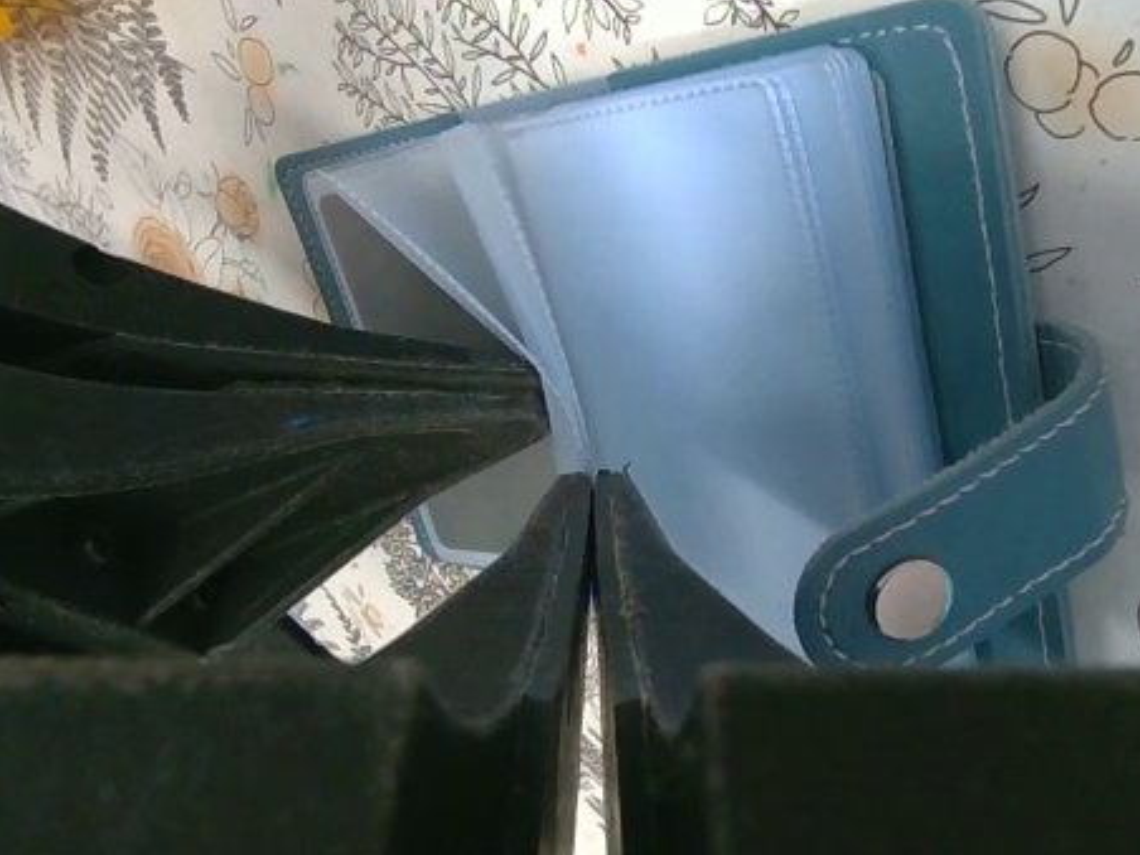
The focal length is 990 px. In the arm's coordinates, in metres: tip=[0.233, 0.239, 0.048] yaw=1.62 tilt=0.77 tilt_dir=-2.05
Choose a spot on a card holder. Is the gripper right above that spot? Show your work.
Card holder: at (979, 540)
Going straight down, the gripper lands at: (680, 432)
Offset right in the picture ≈ 0.057 m
Offset up in the picture ≈ 0.023 m (as if seen from straight overhead; perspective puts the point's pixel below the landing spot)
Picture right, in the arm's axes = (cos(yaw), sin(yaw)) = (cos(1.62), sin(1.62)) = (-0.049, 0.999)
Picture up, in the arm's axes = (-sin(yaw), cos(yaw)) = (-0.999, -0.049)
Move = offset right × picture right + offset up × picture up = 0.057 × (-0.049, 0.999) + 0.023 × (-0.999, -0.049) = (-0.026, 0.056) m
Goal = tip + move = (0.233, 0.239) + (-0.026, 0.056) = (0.207, 0.295) m
Distance to move = √((-0.026)² + 0.056²) = 0.062 m
Lined up (within 0.02 m)? 0.062 ≥ 0.02, so no
